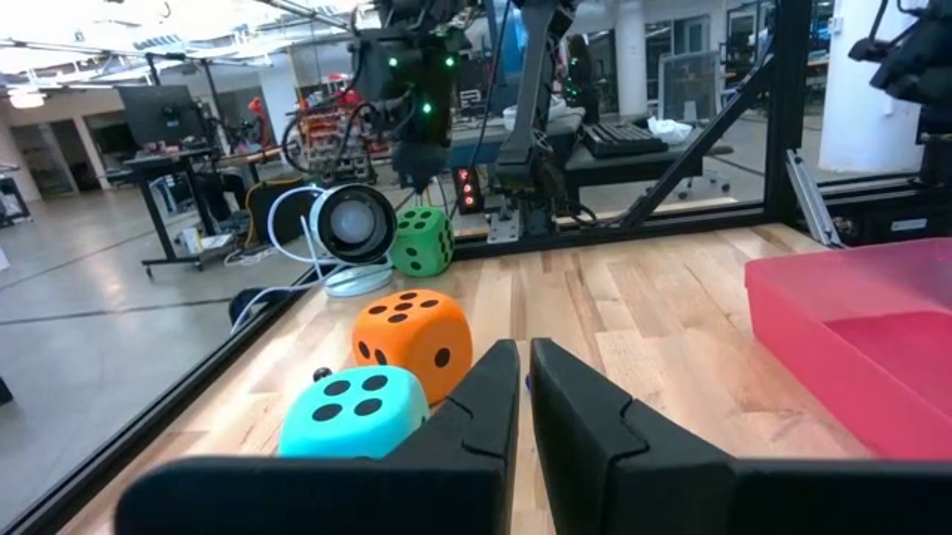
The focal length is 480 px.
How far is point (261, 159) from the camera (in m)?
4.383
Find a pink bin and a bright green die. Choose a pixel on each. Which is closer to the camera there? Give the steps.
Pink bin: at (851, 306), depth ≈ 44.3 cm
Bright green die: at (421, 253), depth ≈ 68.8 cm
Depths: 44.3 < 68.8
Closer to the camera: pink bin
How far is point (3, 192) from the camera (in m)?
4.847
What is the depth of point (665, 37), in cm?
383.5
